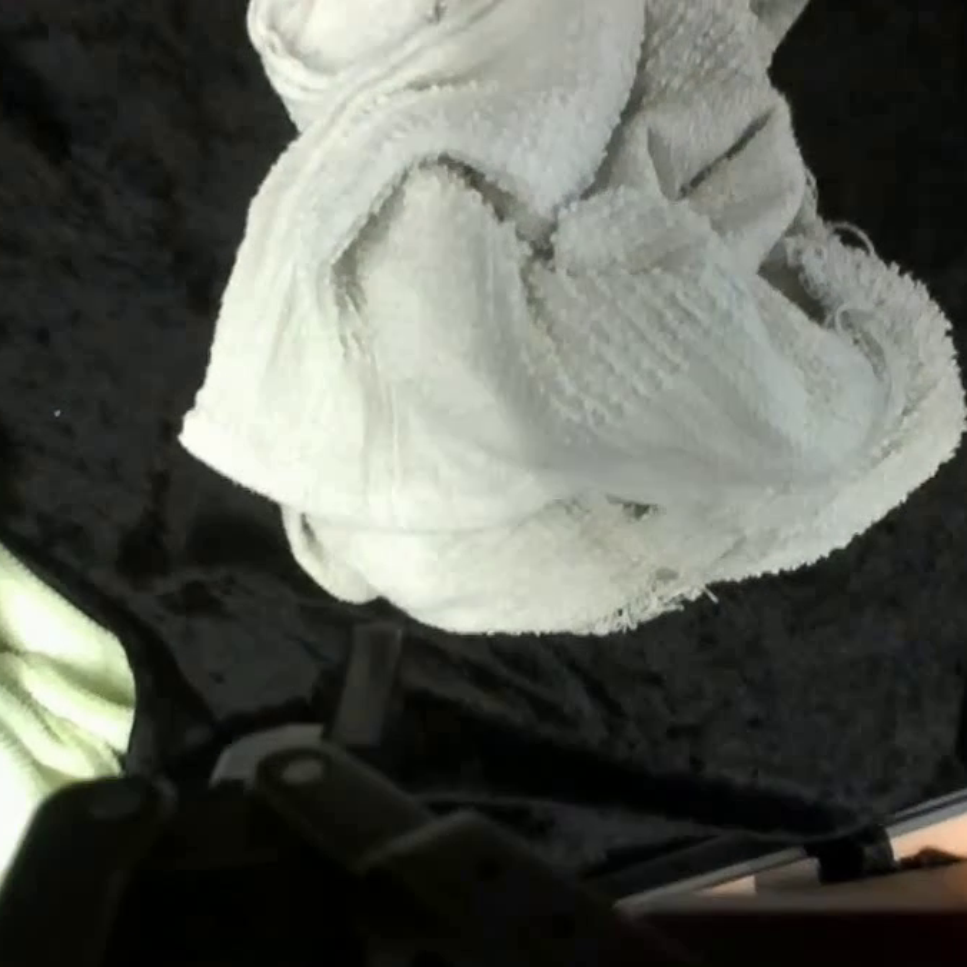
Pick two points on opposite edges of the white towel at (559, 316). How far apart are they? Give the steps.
Physical size ≈ 17.5 cm
Opposite edges: (221, 316), (941, 316)
Apparent size = 941 − 221 = 720 px
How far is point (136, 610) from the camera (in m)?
0.327
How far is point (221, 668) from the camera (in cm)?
33.6
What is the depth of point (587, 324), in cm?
19.8
